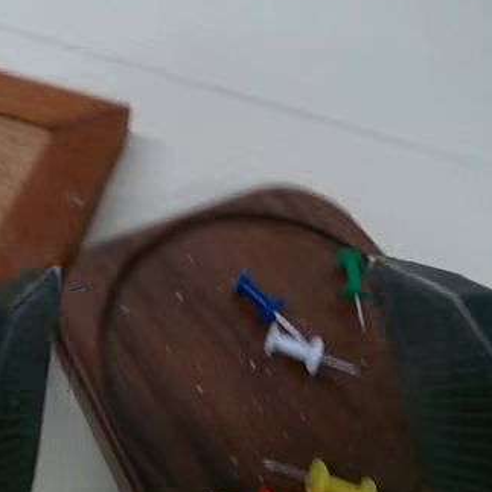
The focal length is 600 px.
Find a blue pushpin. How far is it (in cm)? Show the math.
Position in the image: (268, 306)
Edge pixels: (238, 276), (279, 317)
Size in the image = √((279 − 238)² + (317 − 276)²) = 58 px
Actual size ≈ 1.5 cm
Depth = focal length × actual size / size in the image = 600 × 1.5 / 58 = 15.5 cm
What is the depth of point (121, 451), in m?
0.127
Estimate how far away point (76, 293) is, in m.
0.147
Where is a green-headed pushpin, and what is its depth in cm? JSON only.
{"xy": [351, 258], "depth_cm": 16.7}
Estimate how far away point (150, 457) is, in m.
0.127
